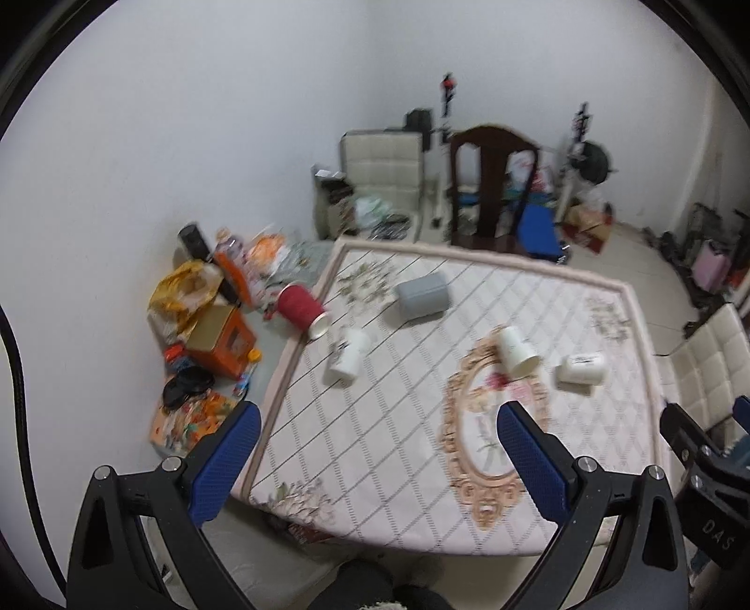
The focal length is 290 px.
Say someone nudges the white cup at (581, 369) straight away from the middle of the picture. Would it slide right or left? -> right
After mirroring the image horizontally, which of the two has the smaller x coordinate, the grey cup at (423, 296) or the red cup at (301, 308)? -> the grey cup
Seen from the camera, in which direction would pushing the grey cup at (423, 296) sideways never bring it nearer to the white cup at (581, 369): left or right? -> left
